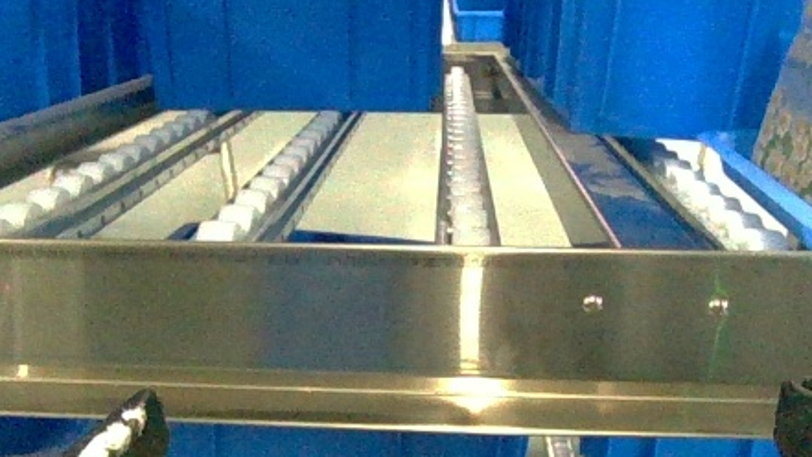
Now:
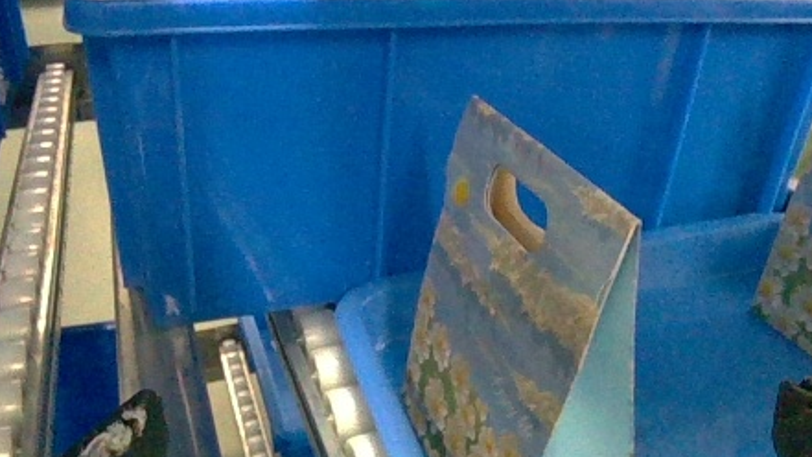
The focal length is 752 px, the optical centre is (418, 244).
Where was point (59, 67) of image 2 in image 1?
[460, 71]
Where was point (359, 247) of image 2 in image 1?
[720, 100]
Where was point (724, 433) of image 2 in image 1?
out of view
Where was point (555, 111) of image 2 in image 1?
out of view
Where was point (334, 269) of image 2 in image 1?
[698, 113]
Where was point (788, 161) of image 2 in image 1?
out of view
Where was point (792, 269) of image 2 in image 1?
out of view
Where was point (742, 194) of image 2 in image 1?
out of view
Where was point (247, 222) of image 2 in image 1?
[647, 62]
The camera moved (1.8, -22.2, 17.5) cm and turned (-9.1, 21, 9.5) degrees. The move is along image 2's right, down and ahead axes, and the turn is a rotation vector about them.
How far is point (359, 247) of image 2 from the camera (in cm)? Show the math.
In image 1: (720, 100)
Lens distortion: small
Without the rotation = (720, 100) rotated by (9.1, -21, -9.5) degrees = (400, -40)
Shift in y = -40 - 247 = -287 px
Pixels from centre = -40 - 244 = -284 px
Depth = (focal length · move down - pixels from centre · move ahead) / shift = (752 · (-22.2) - (-284) · 17.5) / (-287) = (-16694.4 - (-4970)) / (-287) = -11724.4 / (-287) = 40.9 cm
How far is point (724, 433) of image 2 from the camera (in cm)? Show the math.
In image 1: out of view, so can't triangulate
Estimated depth ≈ 35.5 cm
